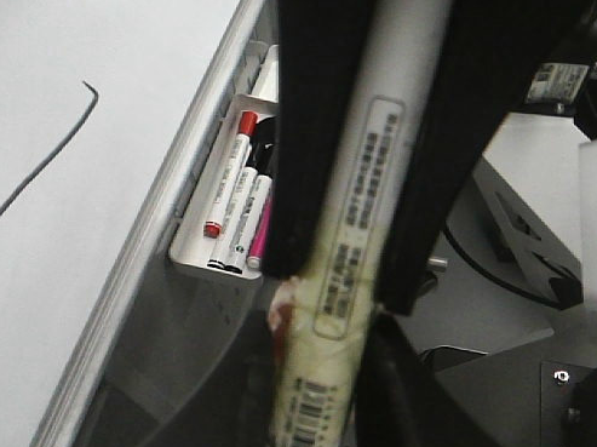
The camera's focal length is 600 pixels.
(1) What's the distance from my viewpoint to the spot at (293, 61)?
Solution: 8.6 cm
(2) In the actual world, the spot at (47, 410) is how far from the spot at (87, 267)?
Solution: 7.5 cm
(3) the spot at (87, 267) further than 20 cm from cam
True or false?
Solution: True
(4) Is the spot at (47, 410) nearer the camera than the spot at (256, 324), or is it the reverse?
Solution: The spot at (256, 324)
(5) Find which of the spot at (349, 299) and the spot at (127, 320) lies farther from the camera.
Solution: The spot at (127, 320)
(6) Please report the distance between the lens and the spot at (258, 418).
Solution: 8.0 cm
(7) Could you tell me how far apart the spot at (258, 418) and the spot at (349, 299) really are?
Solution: 2.7 cm
